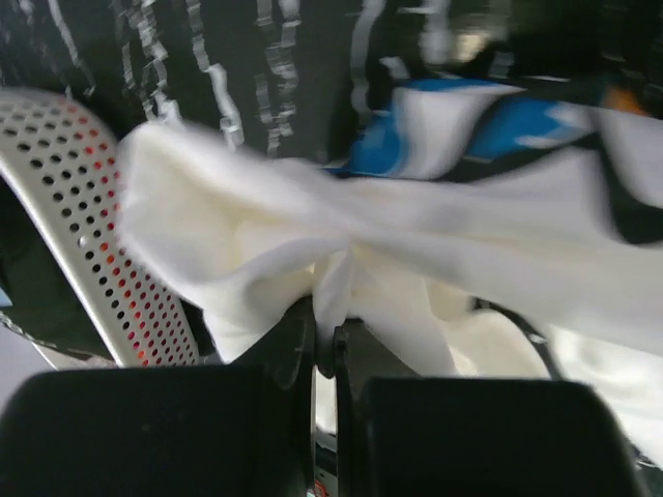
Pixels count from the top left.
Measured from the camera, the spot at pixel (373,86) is 0.183 m away.
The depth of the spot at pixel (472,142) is 0.128 m.
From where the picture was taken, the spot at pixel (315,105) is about 0.204 m away.
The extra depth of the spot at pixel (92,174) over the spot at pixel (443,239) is 0.161 m.
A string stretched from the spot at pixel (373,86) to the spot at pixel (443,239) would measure 0.093 m.
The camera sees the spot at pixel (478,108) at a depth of 0.131 m.
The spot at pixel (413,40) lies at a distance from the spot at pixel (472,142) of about 0.064 m.
